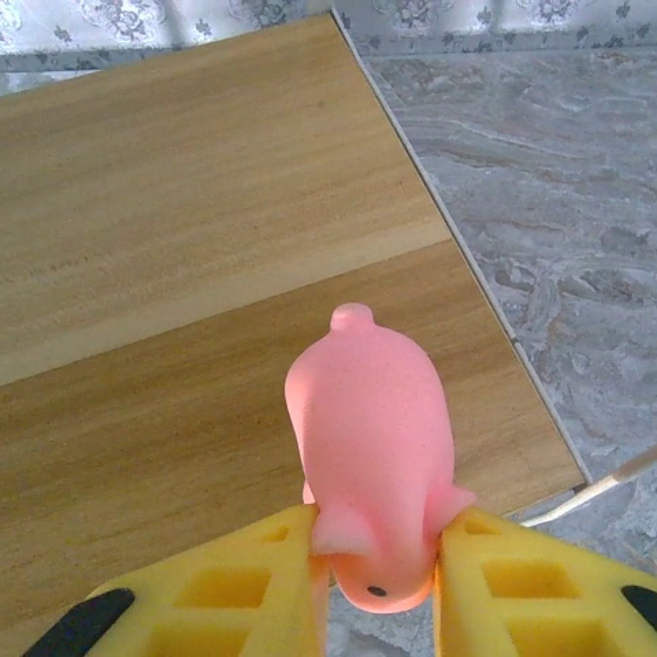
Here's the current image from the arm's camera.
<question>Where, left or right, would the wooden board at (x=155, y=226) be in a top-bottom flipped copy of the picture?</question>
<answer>left</answer>
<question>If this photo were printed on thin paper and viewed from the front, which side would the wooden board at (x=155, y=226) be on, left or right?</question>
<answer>left</answer>
